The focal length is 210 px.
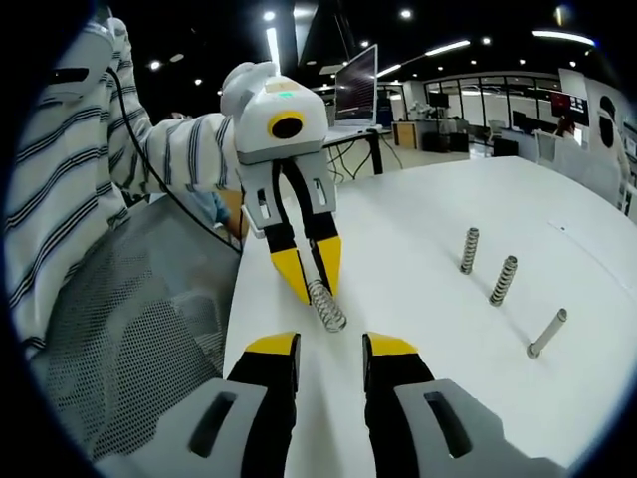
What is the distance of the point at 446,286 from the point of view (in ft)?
0.69

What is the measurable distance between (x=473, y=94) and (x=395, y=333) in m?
6.56

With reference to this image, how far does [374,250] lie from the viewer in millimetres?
295

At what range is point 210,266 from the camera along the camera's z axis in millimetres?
292

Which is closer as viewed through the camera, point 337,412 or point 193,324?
point 337,412

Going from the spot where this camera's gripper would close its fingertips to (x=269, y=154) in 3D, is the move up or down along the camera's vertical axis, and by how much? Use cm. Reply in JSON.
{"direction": "up", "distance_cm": 13.5}

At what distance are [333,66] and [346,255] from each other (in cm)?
617.8

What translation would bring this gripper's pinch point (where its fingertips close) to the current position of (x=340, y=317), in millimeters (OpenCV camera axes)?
(5, -13, 9)

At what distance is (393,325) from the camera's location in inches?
7.37

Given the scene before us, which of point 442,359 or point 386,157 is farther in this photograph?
point 386,157

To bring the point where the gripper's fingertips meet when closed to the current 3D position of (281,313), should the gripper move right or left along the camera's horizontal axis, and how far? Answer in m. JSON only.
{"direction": "left", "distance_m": 0.057}

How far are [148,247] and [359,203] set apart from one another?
40.3cm

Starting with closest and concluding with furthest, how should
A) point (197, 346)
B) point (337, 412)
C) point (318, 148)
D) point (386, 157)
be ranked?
1. point (337, 412)
2. point (318, 148)
3. point (197, 346)
4. point (386, 157)

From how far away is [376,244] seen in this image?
30.6 cm

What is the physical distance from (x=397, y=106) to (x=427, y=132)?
1850 mm

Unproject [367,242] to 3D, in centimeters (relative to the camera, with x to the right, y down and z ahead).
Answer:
(6.1, -0.1, 31.5)

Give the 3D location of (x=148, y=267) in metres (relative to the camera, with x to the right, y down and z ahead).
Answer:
(-0.227, 0.031, 0.195)

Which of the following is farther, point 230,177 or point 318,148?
point 230,177

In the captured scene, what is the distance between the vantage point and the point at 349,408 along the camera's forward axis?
126 mm

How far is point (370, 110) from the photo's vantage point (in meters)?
0.46

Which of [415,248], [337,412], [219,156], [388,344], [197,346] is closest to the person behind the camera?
[388,344]

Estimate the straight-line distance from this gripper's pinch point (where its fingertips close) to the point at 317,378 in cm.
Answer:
6.4

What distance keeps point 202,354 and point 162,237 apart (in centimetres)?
17.1

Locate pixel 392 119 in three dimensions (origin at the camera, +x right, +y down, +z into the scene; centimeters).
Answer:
(189.4, -359.2, 518.2)

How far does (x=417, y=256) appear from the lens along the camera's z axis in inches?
10.40

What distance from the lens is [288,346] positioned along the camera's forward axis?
0.09m

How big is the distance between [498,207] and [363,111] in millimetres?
421
